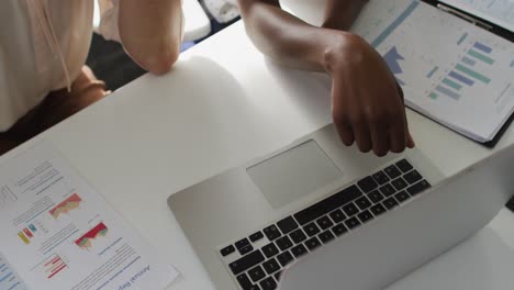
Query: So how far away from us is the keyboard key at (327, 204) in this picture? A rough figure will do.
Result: approximately 111 cm
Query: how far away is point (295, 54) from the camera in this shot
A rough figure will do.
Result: approximately 121 cm
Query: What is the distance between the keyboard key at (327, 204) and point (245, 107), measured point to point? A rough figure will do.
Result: approximately 21 cm
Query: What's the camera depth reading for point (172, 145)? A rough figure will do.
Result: approximately 119 cm
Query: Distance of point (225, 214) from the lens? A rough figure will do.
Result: approximately 111 cm
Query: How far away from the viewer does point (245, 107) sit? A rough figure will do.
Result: approximately 123 cm
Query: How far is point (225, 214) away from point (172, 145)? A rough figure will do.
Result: approximately 14 cm
